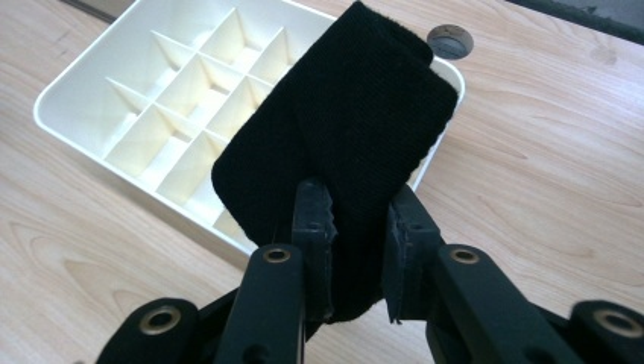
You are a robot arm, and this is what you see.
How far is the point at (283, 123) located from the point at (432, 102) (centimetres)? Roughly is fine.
About 4 centimetres apart.
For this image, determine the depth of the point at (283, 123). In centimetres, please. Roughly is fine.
Around 10 centimetres.
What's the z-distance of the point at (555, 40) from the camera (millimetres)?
355 millimetres.
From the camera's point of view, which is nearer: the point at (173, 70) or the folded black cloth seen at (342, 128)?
The folded black cloth seen at (342, 128) is in front.
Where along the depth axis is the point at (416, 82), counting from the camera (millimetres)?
The depth is 86 millimetres.
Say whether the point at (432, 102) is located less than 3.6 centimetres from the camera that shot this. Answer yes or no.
no
